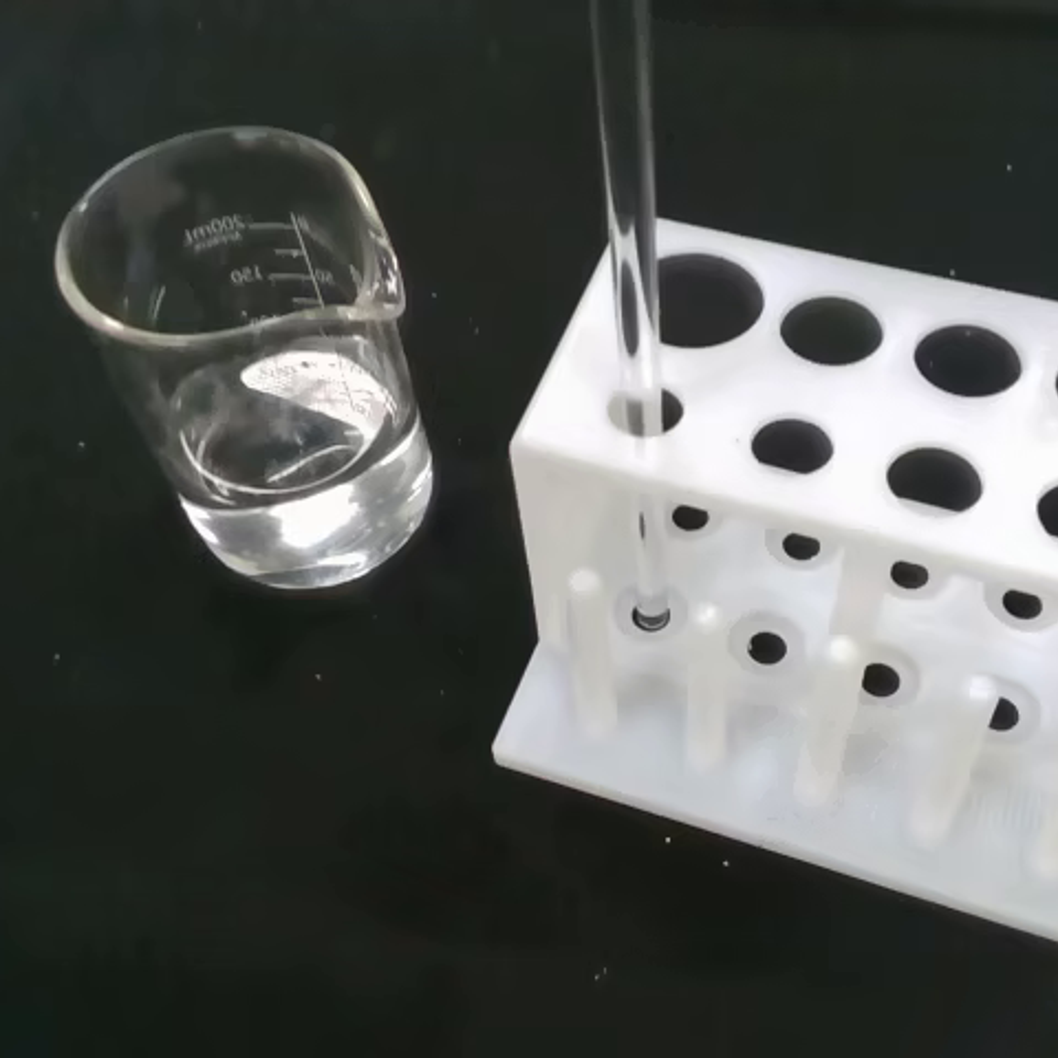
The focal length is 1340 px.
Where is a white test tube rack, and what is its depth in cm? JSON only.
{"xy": [948, 642], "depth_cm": 33.3}
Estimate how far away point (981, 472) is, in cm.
25.9
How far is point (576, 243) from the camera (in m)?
0.422
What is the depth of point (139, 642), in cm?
34.5
